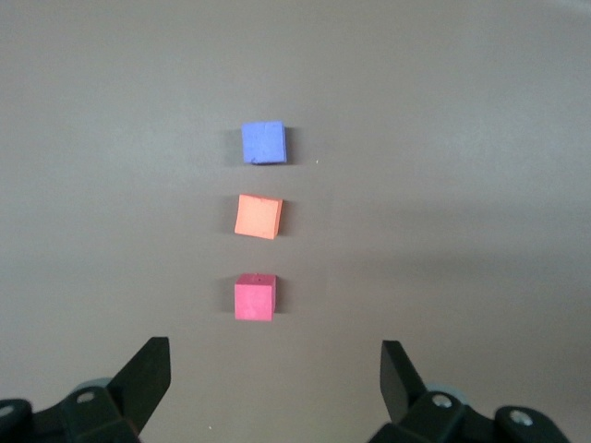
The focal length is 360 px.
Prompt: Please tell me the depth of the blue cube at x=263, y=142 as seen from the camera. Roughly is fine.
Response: 53 cm

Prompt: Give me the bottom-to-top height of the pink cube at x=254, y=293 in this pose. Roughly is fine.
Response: 6 cm

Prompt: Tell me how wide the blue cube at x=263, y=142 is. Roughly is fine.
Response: 6 cm

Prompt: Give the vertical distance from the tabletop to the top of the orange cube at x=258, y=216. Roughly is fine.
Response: 6 cm

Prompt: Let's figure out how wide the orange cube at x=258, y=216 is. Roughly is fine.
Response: 6 cm

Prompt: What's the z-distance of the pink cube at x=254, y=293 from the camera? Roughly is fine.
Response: 57 cm

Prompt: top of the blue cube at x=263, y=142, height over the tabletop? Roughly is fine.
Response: 6 cm

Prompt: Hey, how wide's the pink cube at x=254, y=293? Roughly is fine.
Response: 6 cm

